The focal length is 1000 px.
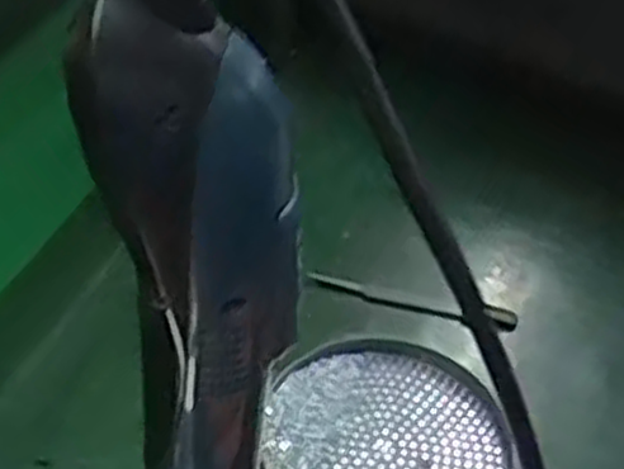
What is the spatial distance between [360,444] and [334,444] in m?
0.012

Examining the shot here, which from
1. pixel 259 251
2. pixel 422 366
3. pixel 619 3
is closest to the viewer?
pixel 259 251

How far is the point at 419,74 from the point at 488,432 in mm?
310

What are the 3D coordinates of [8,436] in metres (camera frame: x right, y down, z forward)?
(-0.135, 0.090, 0.444)

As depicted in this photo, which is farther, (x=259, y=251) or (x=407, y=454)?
(x=407, y=454)

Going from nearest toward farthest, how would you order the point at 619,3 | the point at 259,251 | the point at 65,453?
the point at 259,251, the point at 65,453, the point at 619,3

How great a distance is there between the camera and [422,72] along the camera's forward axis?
0.693 meters

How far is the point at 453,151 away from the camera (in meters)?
0.728

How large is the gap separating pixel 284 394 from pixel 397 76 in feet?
1.060

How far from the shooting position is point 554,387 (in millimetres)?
502

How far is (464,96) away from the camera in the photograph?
678 mm

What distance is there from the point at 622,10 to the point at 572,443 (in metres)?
0.233

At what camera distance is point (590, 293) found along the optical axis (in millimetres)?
553

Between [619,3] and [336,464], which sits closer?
[336,464]

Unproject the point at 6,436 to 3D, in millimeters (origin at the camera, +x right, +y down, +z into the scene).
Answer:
(-136, 90, 444)

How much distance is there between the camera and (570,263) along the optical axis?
0.562 metres

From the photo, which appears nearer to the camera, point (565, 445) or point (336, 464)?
point (336, 464)

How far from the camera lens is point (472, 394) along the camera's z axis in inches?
18.59

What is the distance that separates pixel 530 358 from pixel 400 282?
89 mm

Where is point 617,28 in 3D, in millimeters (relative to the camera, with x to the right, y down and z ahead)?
(171, -115, 563)

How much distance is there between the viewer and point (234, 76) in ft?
0.624

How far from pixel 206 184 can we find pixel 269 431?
26.2 cm

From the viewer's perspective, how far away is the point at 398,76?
2.341 ft
